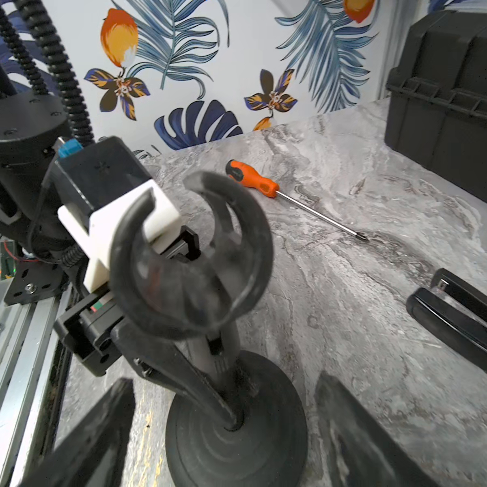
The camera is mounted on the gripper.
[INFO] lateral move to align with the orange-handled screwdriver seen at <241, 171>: right: 1.9 centimeters
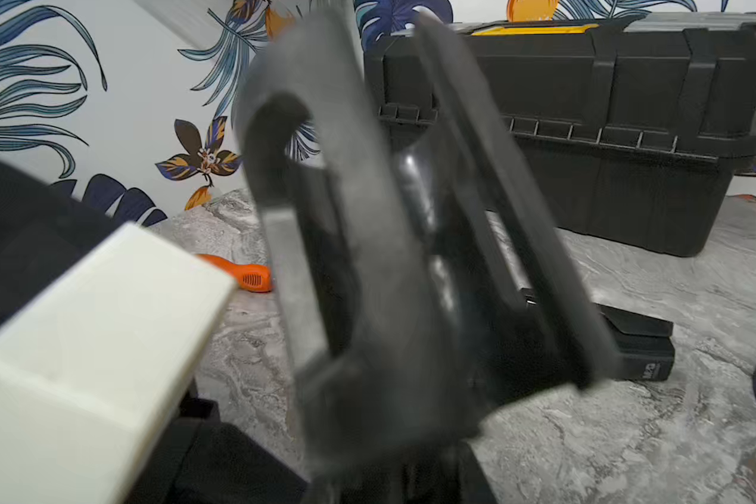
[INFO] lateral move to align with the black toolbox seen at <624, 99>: right: 19.3 centimeters
